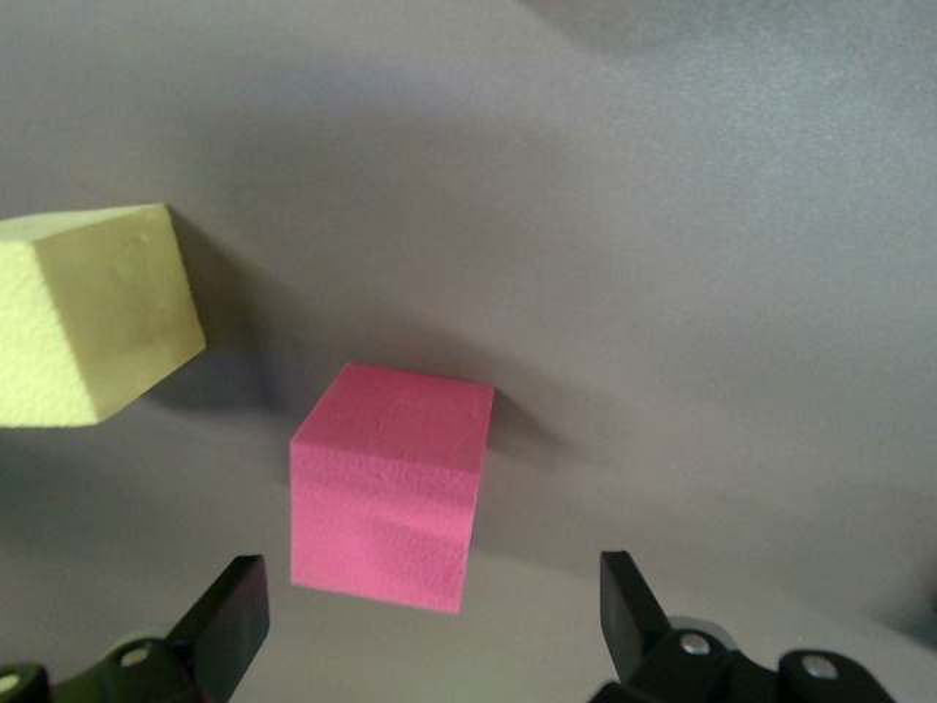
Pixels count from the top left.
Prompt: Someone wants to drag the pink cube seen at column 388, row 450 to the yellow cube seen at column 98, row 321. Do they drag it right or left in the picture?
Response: Left

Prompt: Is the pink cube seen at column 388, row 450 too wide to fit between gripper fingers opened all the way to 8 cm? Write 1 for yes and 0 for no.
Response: 0

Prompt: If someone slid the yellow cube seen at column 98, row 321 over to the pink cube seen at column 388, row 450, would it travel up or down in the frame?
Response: Down

